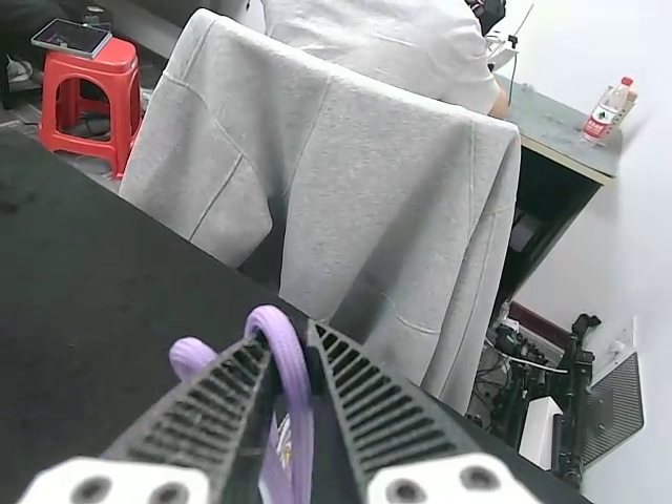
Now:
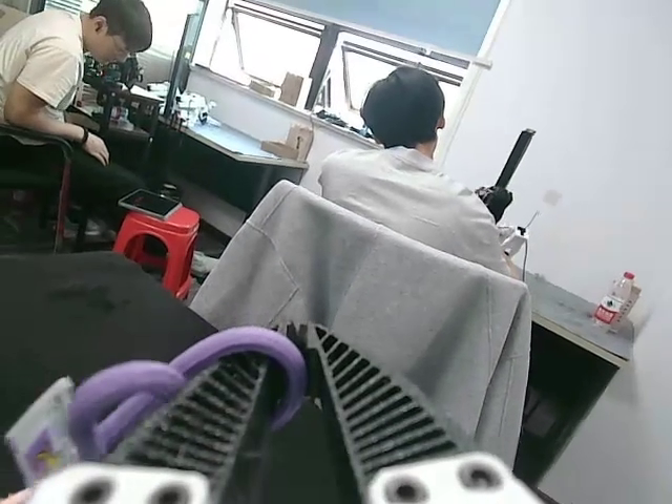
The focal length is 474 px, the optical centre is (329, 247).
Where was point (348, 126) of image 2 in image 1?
out of view
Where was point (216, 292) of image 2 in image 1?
[147, 166]
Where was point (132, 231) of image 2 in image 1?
[58, 76]
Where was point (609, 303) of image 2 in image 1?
[601, 115]
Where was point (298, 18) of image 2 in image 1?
out of view
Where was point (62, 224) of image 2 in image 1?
out of view
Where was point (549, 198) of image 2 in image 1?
out of view
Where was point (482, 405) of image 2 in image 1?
[460, 265]
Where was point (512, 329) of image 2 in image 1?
[497, 180]
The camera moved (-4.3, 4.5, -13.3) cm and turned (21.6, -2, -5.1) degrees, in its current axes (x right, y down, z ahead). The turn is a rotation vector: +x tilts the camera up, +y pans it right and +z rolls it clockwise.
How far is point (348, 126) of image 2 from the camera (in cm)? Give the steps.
Same point in image 1: out of view, so can't triangulate
Estimated depth ~ 263.6 cm
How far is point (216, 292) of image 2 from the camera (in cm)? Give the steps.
Same point in image 1: (147, 166)
Lens distortion: small
Corrected for the turn = (147, 166) rotated by (-21.6, 2, 5.1) degrees = (165, 331)
Disparity in x = 165 - 216 = -51 px
Pixels from centre = 165 - 329 = -164 px
Depth = (focal length * move right - pixels from centre * move ahead) / disparity = (474 * (-4.3) - (-164) * (-13.3)) / (-51) = (-2038.2 - 2181.2) / (-51) = -4219.4 / (-51) = 82.7 cm
